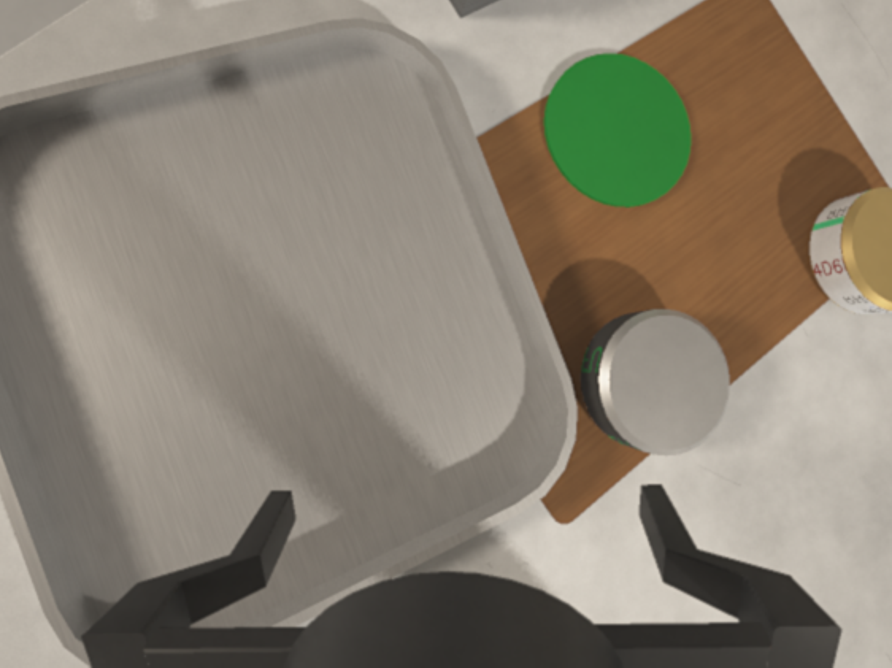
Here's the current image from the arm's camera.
The gripper must shift which way to line up with the coaster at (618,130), left or right?
right

30 cm forward along the gripper axis — would that still leave it short of the can at (656,381)? (yes/no)
no

Is the can at (876,253) less than 14 cm from where the fingers end? (yes/no)
no

For the tray at (253,322), what's the left/right correction for the gripper? In cm, please.
left 12.1

How far forward along the gripper's pointing direction does the coaster sit relative to the gripper's fingertips? In cm, please.
24.6

What's the approach distance from the fingertips to the tray at (253,322)? In cm, please.
14.1

how far till the fingertips are even with the surface at (146,530)
In cm, please.
8.5

